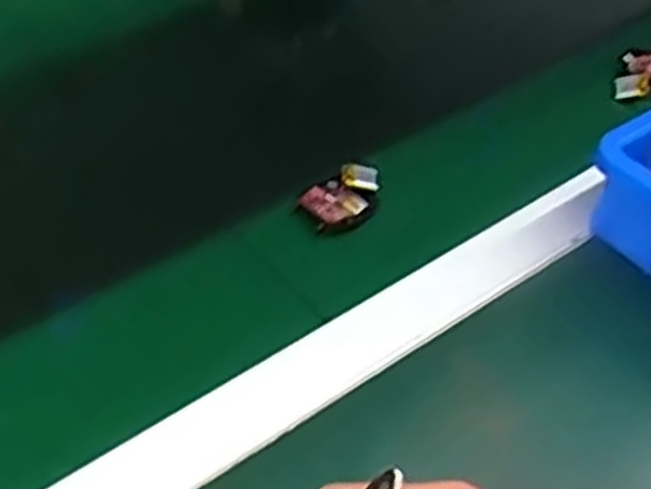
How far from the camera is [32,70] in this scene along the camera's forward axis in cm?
78.0

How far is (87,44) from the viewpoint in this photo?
0.78m

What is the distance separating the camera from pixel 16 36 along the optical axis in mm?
759

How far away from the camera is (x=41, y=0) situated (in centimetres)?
74.5

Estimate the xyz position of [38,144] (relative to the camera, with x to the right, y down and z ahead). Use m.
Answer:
(-0.271, -0.091, 0.822)

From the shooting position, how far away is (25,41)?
76.3 centimetres

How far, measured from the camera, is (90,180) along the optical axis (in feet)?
2.81

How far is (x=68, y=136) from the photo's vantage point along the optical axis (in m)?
0.82

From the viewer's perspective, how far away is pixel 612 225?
0.55m

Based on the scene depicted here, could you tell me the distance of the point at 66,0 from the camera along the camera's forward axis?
75.2cm
